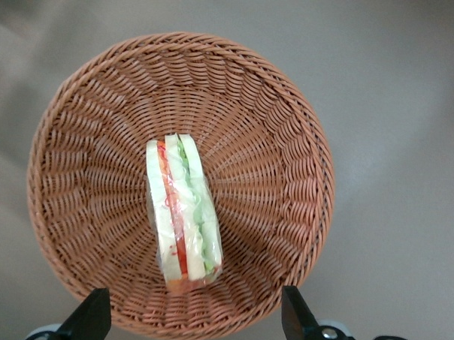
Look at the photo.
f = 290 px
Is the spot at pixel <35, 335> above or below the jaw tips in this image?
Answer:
Below.
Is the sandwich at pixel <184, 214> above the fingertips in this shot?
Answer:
Yes.
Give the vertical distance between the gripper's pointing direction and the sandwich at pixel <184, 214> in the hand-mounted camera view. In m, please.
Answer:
Up by 0.017 m.
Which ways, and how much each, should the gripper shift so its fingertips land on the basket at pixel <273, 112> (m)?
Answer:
Right by 0.071 m, up by 0.101 m and forward by 0.144 m.
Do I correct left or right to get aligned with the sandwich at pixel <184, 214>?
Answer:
Left.
